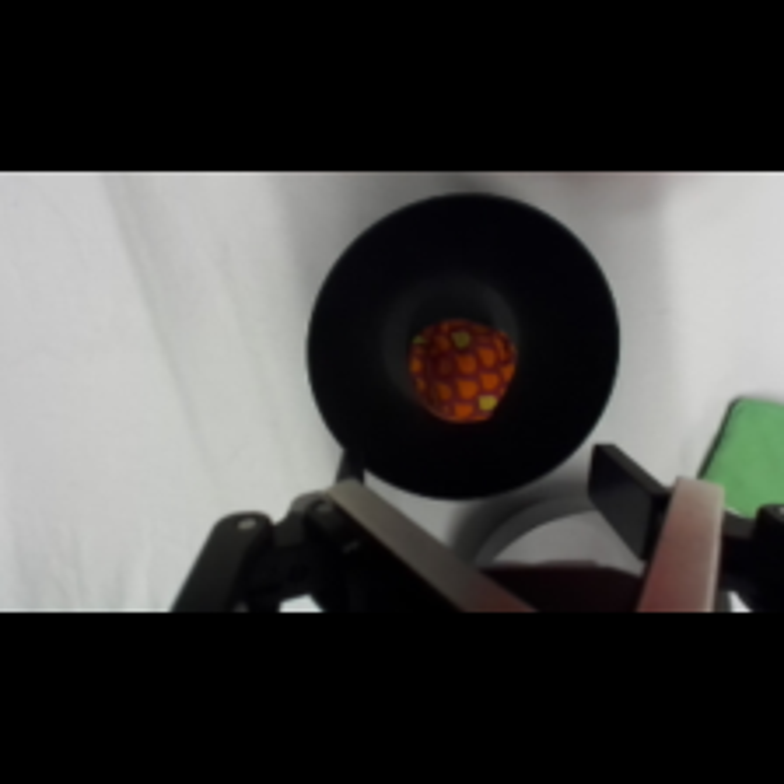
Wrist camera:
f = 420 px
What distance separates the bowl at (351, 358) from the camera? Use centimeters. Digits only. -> 27.9
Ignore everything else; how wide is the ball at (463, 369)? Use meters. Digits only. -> 0.069
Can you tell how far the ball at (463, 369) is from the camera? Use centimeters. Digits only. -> 28.2
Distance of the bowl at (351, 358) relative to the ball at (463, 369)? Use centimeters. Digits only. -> 7.5
